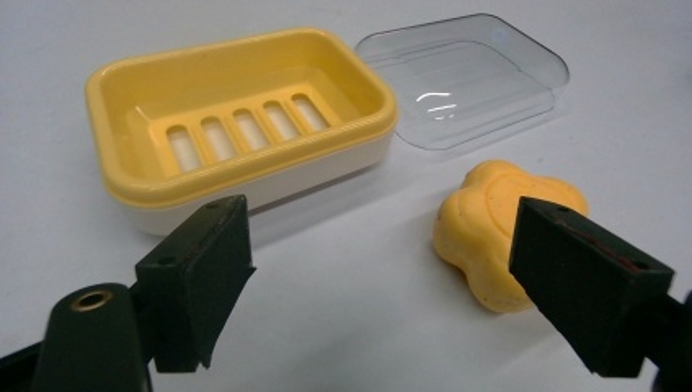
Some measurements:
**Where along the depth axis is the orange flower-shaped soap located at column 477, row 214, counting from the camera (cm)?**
Roughly 13.4 centimetres.

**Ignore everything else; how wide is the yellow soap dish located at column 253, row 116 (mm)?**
Roughly 126 millimetres.

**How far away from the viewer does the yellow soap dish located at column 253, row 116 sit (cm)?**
Roughly 19.2 centimetres.

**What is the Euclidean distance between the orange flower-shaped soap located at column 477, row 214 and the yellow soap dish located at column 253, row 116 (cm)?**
Roughly 12.6 centimetres.

